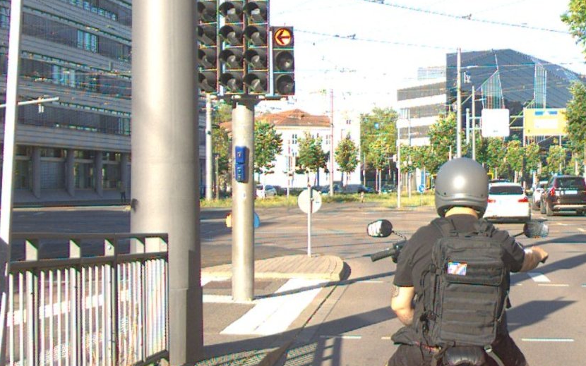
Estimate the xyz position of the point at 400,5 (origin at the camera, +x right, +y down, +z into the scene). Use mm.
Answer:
(3000, -4731, 31730)

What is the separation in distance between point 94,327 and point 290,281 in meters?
10.2

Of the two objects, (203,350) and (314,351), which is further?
(314,351)

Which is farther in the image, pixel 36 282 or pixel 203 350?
pixel 36 282

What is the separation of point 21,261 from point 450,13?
14784mm

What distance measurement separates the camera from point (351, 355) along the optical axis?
10005mm

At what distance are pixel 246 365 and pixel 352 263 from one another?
1164 cm

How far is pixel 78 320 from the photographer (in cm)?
632

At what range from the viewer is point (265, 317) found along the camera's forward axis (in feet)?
41.2

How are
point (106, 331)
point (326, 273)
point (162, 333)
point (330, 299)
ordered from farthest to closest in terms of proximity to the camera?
point (326, 273) > point (330, 299) > point (162, 333) > point (106, 331)

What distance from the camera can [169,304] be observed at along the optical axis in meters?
8.59

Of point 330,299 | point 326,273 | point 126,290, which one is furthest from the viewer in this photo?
point 326,273

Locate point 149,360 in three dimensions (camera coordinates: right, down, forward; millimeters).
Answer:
(-960, 1146, 7950)

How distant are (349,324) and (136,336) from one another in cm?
483

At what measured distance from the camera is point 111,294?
23.1ft

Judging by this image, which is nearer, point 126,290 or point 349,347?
point 126,290

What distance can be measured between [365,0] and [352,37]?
609cm

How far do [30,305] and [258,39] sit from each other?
155 inches

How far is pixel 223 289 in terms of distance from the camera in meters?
15.5

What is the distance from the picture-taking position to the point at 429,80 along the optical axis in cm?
4693

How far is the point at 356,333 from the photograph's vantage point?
37.5 feet

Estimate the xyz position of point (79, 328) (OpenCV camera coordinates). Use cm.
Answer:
(-114, 75, 636)

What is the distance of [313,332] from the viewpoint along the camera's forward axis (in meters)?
11.3
